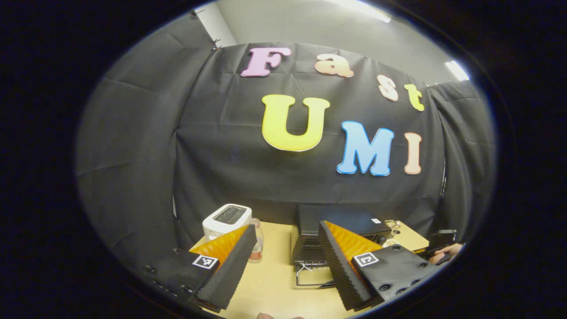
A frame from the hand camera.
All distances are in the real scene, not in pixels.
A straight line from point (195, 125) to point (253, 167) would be 46 cm long.
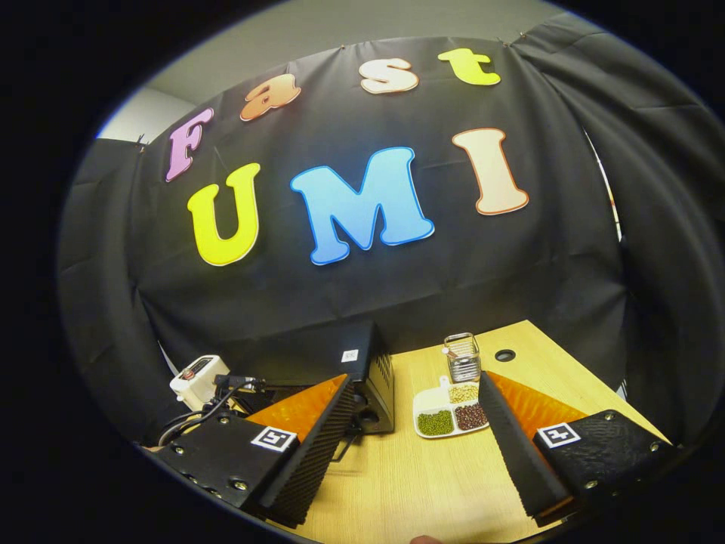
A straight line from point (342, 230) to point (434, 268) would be 27 cm long.
